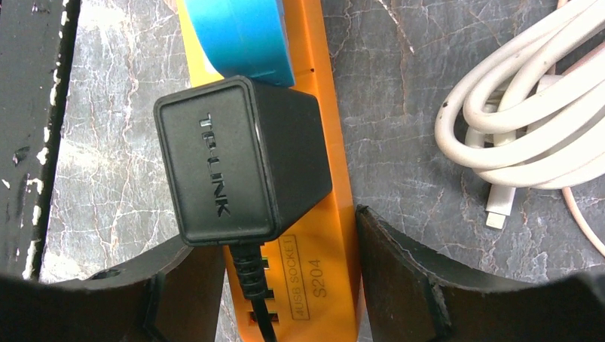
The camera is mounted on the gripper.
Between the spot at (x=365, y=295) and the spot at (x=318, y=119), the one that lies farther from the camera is the spot at (x=365, y=295).
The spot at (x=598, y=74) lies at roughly 10 centimetres from the camera.
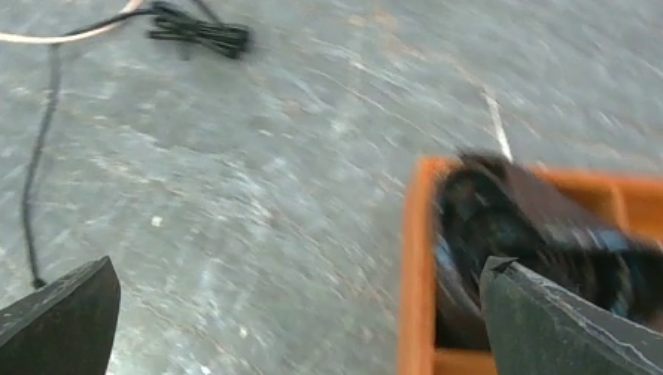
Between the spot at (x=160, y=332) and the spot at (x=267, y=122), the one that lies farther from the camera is the spot at (x=267, y=122).
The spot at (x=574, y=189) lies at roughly 29 centimetres from the camera.
